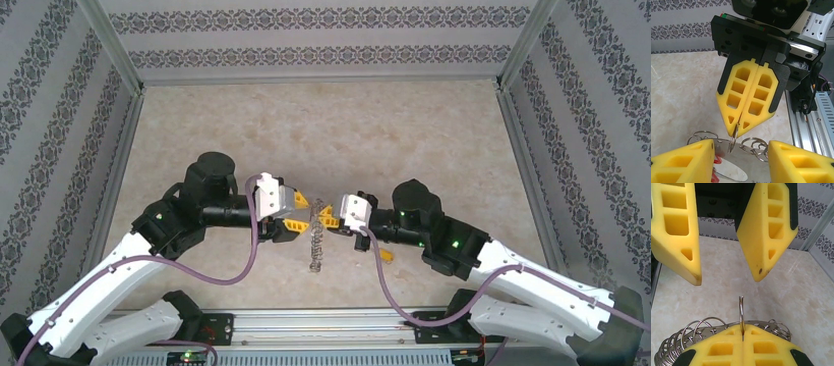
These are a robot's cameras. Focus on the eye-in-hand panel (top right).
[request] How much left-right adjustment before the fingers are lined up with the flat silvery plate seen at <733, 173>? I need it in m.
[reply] Left 0.018 m.
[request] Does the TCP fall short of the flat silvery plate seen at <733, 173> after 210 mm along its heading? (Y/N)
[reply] N.
